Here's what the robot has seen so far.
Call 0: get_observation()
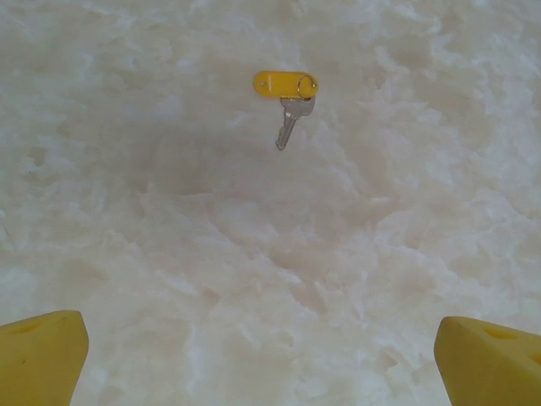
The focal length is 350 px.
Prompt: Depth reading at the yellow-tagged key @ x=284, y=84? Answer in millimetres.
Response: Approx. 264 millimeters.

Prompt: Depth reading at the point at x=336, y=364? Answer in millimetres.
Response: Approx. 223 millimeters.

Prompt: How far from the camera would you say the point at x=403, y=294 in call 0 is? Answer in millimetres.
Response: Approx. 242 millimeters.

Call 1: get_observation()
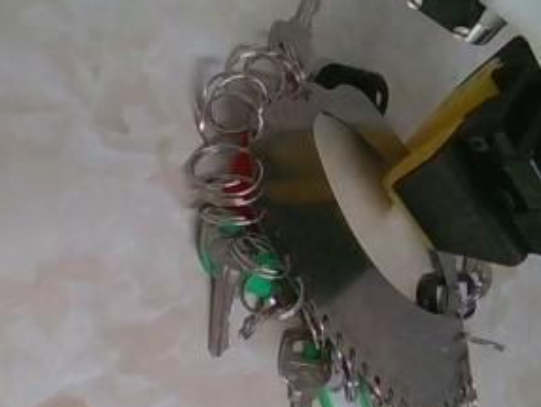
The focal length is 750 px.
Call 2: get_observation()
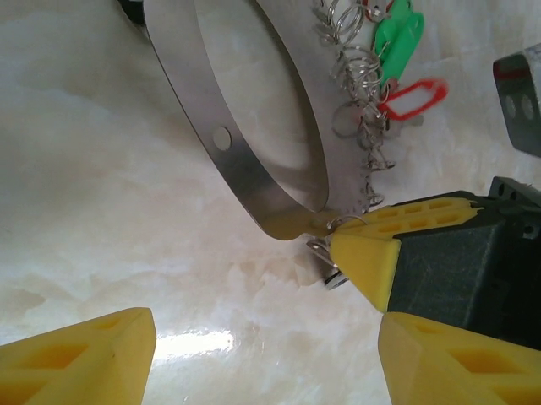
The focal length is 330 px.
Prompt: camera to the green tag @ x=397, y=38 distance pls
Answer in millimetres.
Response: Approx. 210 millimeters.

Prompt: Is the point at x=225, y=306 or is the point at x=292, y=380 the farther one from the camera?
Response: The point at x=292, y=380.

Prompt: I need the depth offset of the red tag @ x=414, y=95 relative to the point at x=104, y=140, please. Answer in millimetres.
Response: Approx. 110 millimeters.

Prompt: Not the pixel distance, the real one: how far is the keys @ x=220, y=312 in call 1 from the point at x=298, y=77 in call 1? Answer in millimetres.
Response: Approx. 110 millimeters.

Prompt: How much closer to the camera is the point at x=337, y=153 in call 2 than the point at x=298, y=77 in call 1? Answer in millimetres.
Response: 121 millimeters.

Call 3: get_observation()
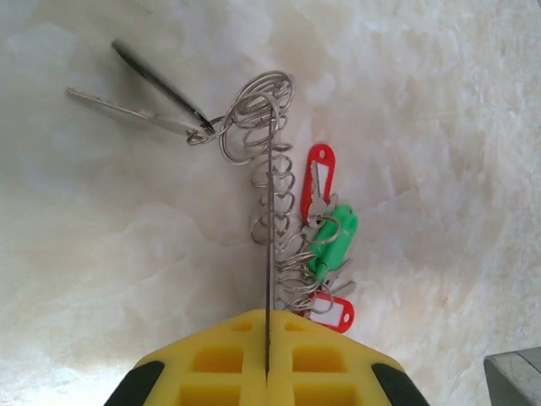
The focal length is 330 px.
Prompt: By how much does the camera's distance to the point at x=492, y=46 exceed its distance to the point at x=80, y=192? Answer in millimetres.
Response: Approx. 191 millimeters.

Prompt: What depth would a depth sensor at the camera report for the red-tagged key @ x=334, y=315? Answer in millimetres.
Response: Approx. 217 millimeters.

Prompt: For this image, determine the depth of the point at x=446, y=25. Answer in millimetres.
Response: Approx. 264 millimeters.

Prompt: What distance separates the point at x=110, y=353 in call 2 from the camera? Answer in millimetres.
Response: Approx. 70 millimeters.

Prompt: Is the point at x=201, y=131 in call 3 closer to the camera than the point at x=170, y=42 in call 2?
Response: No.

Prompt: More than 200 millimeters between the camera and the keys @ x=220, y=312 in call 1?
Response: Yes.

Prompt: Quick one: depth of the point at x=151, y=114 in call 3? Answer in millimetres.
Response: Approx. 138 millimeters.

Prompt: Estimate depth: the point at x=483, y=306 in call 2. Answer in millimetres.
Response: Approx. 125 millimeters.

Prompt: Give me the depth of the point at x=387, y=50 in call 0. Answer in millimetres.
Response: Approx. 293 millimeters.

